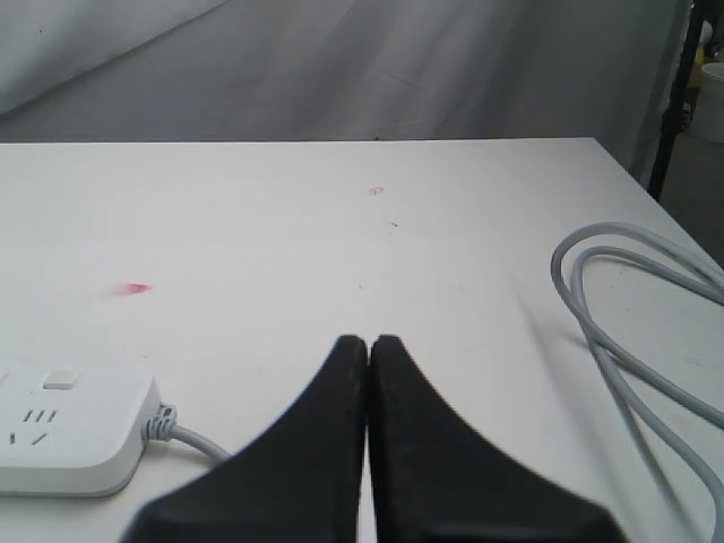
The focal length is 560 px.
The switch at column 59, row 379 — depth? Reply in plain English.
The camera is 0.316 metres from the switch at column 59, row 379.
What direction, left or right, puts the gripper in line with the switch at column 59, row 379? Reply in plain English.
left
